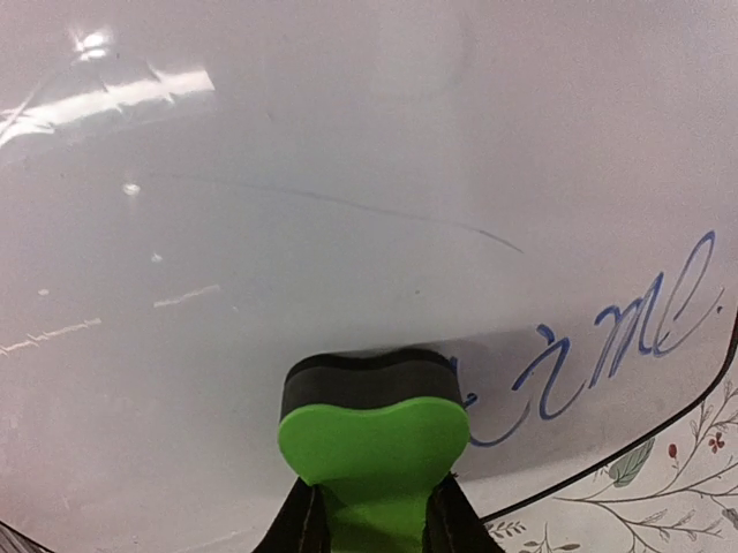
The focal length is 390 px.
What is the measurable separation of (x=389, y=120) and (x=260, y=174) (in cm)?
2.4

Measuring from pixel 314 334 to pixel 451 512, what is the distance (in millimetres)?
48

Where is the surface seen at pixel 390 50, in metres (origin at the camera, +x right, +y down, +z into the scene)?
(0.003, -0.036, 0.056)

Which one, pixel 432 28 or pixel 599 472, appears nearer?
pixel 432 28

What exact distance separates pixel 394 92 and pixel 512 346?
2.67 inches

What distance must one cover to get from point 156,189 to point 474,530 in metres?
0.09

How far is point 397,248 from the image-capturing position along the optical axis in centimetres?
7.6

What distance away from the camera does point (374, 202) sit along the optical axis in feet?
0.23

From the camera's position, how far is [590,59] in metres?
0.06

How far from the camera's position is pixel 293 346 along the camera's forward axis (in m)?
0.08

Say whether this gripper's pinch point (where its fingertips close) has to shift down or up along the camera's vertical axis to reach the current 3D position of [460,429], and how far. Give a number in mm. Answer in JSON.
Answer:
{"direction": "up", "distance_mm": 22}

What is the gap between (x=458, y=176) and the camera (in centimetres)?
7.0

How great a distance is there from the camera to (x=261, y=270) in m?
0.07

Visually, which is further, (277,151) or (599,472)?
(599,472)

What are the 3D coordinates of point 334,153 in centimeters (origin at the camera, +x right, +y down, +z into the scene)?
(-0.6, -2.1, 6.4)

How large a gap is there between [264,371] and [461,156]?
62 mm

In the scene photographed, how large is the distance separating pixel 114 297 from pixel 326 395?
49 mm

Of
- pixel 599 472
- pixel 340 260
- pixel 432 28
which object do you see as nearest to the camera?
pixel 432 28

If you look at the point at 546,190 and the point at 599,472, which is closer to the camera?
the point at 546,190

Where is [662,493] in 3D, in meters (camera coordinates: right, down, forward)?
(0.161, 0.121, 0.152)

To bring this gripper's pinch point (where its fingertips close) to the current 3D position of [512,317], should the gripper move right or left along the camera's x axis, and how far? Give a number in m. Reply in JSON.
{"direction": "right", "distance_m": 0.032}

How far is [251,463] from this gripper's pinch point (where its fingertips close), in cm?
3.6

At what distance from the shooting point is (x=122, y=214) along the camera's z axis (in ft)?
0.21

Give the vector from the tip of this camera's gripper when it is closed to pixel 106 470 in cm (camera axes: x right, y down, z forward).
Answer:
(-8.5, 1.0, 0.1)

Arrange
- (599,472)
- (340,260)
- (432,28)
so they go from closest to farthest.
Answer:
(432,28) < (340,260) < (599,472)

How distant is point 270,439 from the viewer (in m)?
0.10

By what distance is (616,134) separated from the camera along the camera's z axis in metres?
0.07
